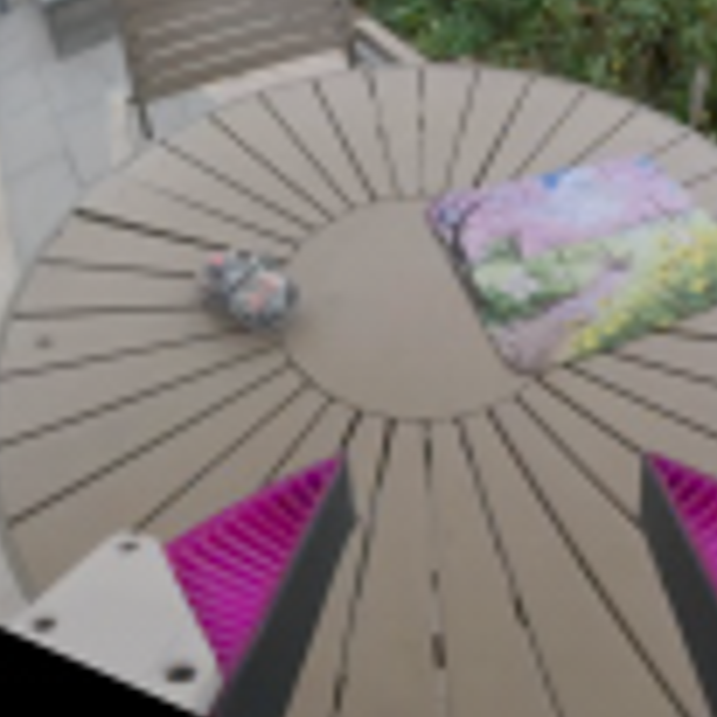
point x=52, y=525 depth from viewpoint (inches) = 16.1
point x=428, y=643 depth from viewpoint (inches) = 13.7
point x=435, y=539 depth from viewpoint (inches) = 15.4
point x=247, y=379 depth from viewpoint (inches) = 18.9
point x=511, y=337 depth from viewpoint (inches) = 18.7
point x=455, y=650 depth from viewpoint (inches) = 13.5
